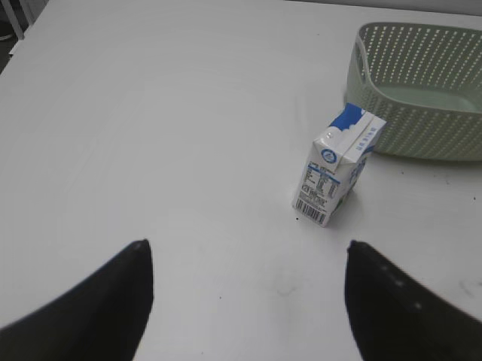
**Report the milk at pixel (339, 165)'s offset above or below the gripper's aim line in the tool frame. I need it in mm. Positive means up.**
-30

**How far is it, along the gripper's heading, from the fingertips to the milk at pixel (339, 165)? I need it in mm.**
181

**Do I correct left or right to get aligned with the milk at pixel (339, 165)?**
right

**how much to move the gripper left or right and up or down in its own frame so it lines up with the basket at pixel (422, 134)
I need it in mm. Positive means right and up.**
(184, -31)

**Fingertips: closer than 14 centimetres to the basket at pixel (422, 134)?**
no

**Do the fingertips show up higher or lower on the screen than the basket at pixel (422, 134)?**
lower

